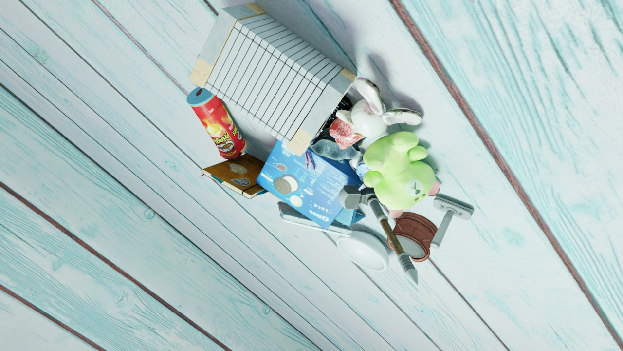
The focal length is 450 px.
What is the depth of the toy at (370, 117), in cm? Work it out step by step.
Endpoints: (354, 79), (420, 122)
Real size ≈ 15.6 cm
Size in the image = sqrt((420 - 354)^2 + (122 - 79)^2) = 79 px
Distance from the camera = focal length * real size / size in the image = 450 * 15.6 / 79 = 88.9 cm
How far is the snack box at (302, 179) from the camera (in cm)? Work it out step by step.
Endpoints: (260, 171), (355, 220)
Real size ≈ 28.0 cm
Size in the image = sqrt((355 - 260)^2 + (220 - 171)^2) = 107 px
Distance from the camera = focal length * real size / size in the image = 450 * 28.0 / 107 = 117.8 cm
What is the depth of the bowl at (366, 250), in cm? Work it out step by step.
Endpoints: (337, 238), (388, 265)
Real size ≈ 17.9 cm
Size in the image = sqrt((388 - 337)^2 + (265 - 238)^2) = 58 px
Distance from the camera = focal length * real size / size in the image = 450 * 17.9 / 58 = 138.9 cm
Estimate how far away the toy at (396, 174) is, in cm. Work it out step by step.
Endpoints: (377, 139), (417, 203)
Real size ≈ 15.7 cm
Size in the image = sqrt((417 - 377)^2 + (203 - 139)^2) = 75 px
Distance from the camera = focal length * real size / size in the image = 450 * 15.7 / 75 = 94.2 cm
